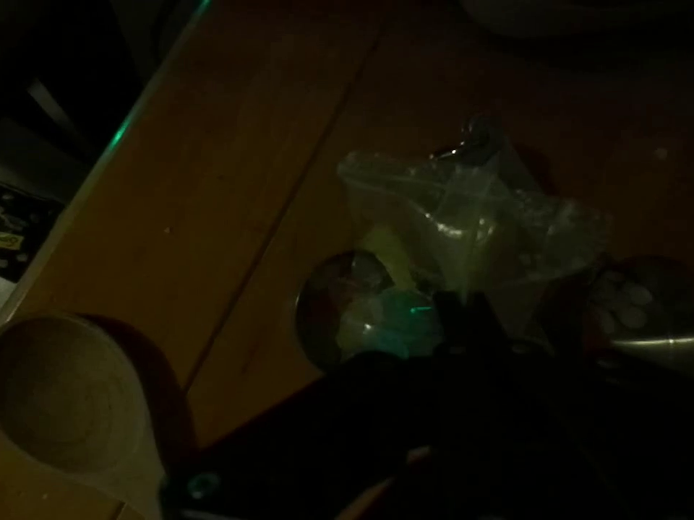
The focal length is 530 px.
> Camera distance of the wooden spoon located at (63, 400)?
Depth: 23.1 cm.
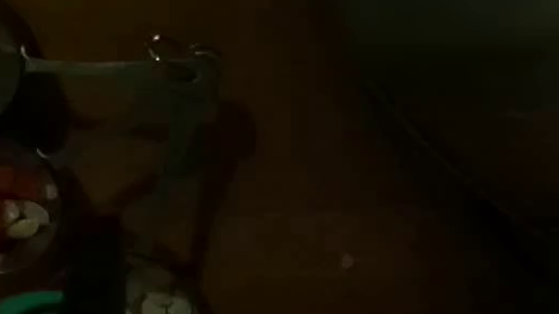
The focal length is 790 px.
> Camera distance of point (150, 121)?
Depth: 39.0 cm.
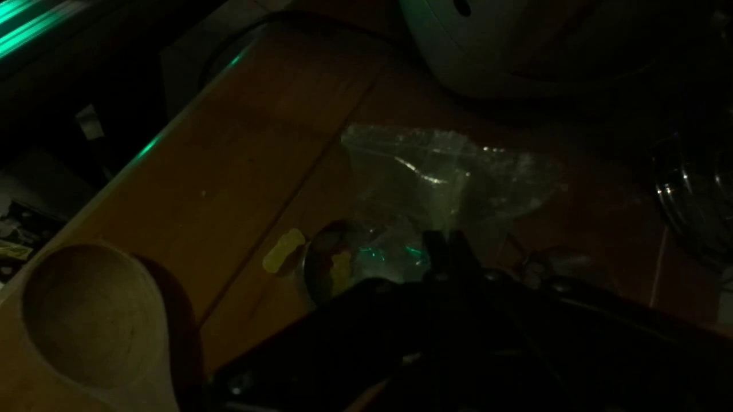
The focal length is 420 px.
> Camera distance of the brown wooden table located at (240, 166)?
Depth: 26.2 cm.
